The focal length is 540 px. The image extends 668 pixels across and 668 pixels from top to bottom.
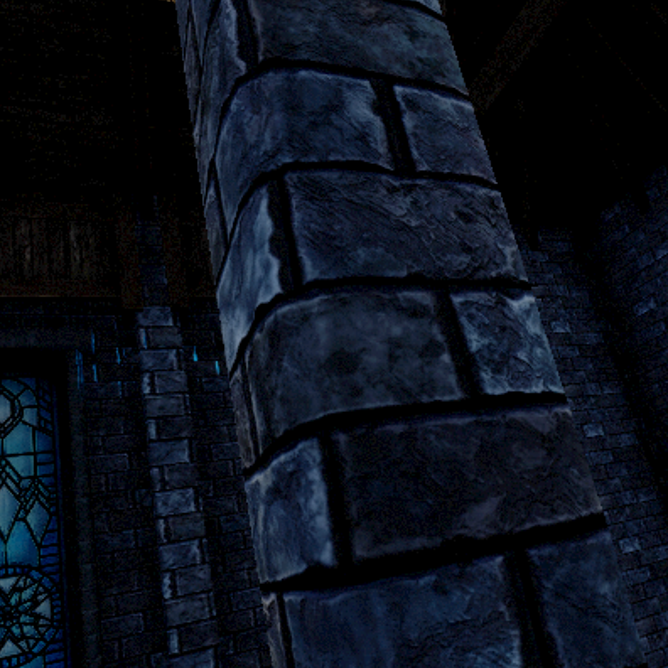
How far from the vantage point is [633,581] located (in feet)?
21.0

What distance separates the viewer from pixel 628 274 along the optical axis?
7.95m

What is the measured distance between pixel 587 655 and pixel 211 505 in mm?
5092

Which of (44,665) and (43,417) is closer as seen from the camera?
(44,665)

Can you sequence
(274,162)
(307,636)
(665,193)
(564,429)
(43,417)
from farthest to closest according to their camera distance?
(665,193), (43,417), (274,162), (564,429), (307,636)

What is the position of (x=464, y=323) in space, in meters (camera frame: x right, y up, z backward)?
(0.20, 0.01, -0.84)

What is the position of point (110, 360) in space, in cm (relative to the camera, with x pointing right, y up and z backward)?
(-230, -30, -564)

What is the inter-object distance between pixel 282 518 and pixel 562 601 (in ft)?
1.35

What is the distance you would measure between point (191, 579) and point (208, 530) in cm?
57

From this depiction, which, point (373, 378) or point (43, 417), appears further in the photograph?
point (43, 417)

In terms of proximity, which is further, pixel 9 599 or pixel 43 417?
pixel 43 417

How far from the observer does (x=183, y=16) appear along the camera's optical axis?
4.54ft

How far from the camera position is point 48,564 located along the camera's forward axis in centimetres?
483

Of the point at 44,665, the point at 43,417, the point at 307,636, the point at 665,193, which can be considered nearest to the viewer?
the point at 307,636

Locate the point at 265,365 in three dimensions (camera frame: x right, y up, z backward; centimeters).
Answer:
(-10, -5, -83)

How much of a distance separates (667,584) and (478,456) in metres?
7.78

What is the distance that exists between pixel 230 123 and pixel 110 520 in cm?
490

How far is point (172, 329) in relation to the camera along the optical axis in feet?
18.8

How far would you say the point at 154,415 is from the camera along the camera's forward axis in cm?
527

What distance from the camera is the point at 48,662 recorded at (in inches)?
177

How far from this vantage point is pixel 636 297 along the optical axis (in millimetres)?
7805

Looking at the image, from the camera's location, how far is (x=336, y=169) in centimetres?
89

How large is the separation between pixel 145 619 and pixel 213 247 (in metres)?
4.73
